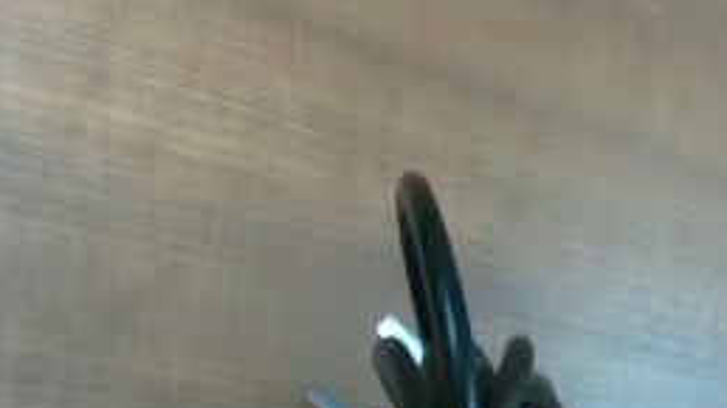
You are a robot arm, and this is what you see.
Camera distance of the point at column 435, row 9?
28.3 cm
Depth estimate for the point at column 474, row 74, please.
28.7 cm
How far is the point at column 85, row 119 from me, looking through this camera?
24.5 cm
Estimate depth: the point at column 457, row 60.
28.5 cm
